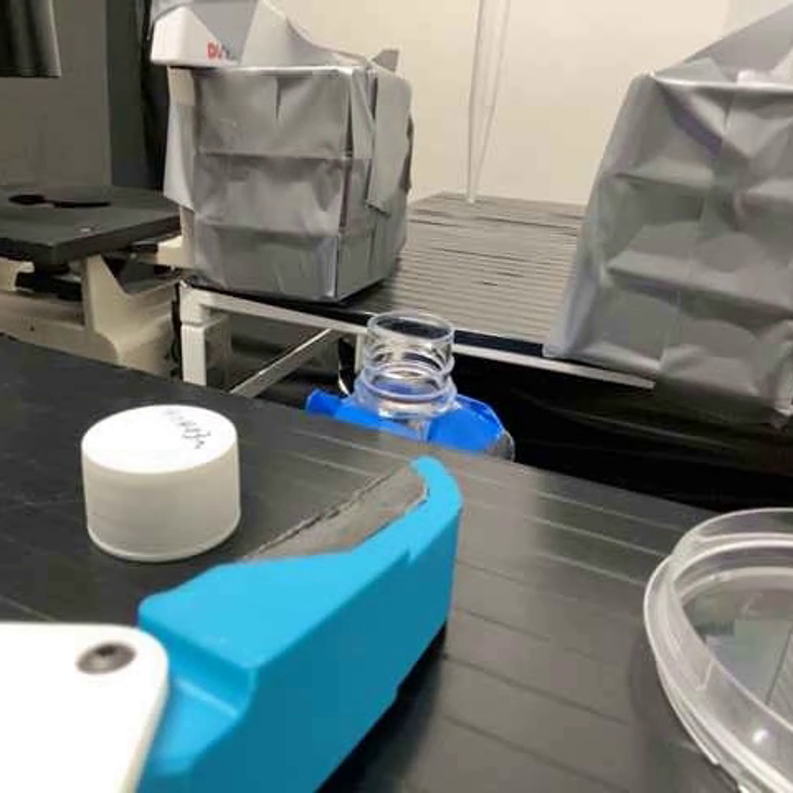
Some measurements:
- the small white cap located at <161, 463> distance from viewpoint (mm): 170
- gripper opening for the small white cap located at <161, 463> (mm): 37
